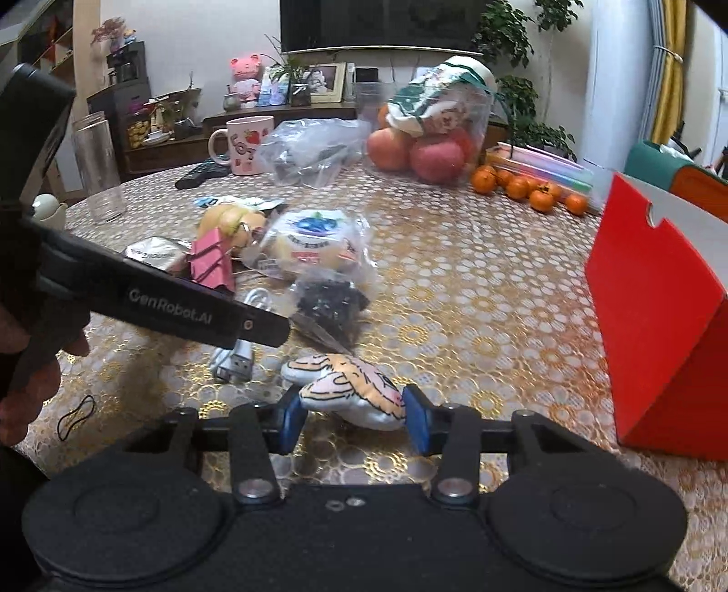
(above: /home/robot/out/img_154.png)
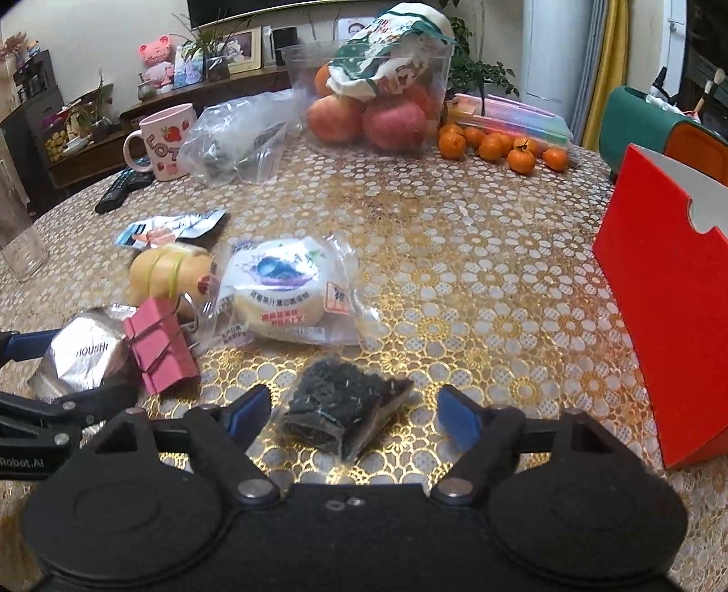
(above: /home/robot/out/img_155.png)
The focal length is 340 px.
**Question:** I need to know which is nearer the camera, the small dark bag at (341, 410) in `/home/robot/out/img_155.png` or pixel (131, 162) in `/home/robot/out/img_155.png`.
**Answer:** The small dark bag at (341, 410) in `/home/robot/out/img_155.png`.

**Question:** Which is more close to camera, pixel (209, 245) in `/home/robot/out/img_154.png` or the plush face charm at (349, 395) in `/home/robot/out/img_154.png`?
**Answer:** The plush face charm at (349, 395) in `/home/robot/out/img_154.png`.

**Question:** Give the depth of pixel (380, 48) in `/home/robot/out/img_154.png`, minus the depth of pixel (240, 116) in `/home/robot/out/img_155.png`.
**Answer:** 1085 mm.

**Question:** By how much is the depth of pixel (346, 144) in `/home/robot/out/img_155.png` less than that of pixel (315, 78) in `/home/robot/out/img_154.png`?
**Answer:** 1218 mm.

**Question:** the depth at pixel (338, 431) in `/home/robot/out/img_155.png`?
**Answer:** Around 141 mm.

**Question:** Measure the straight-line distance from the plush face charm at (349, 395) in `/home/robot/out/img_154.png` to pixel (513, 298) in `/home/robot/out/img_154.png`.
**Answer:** Around 184 mm.

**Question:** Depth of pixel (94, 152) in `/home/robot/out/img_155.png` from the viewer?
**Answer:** Around 1403 mm.

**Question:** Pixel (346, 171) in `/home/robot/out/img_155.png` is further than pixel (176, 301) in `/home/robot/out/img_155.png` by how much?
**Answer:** Around 171 mm.

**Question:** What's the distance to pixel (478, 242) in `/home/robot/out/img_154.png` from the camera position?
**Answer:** Around 327 mm.

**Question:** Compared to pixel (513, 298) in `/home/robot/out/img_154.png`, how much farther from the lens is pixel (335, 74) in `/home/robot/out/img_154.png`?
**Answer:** Around 1347 mm.

